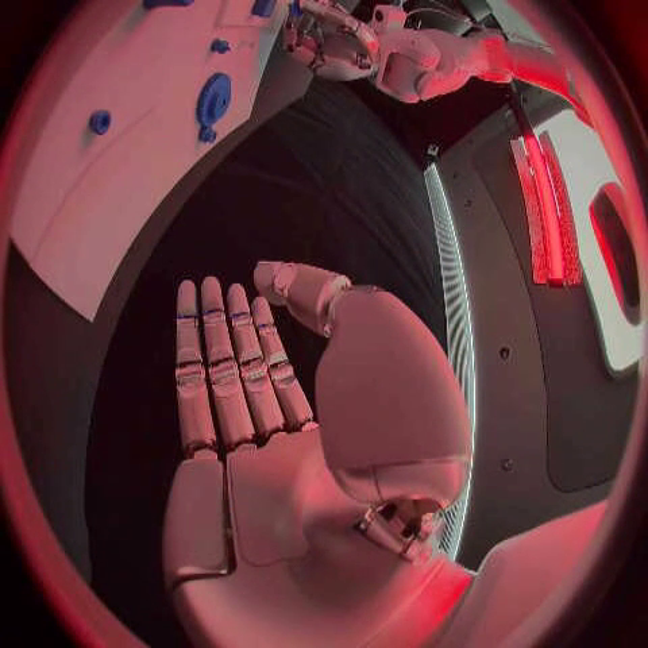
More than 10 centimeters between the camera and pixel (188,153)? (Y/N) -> Y
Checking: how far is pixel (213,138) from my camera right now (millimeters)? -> 177 millimeters.
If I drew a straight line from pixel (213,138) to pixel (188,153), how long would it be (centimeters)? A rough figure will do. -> Around 4 centimeters.
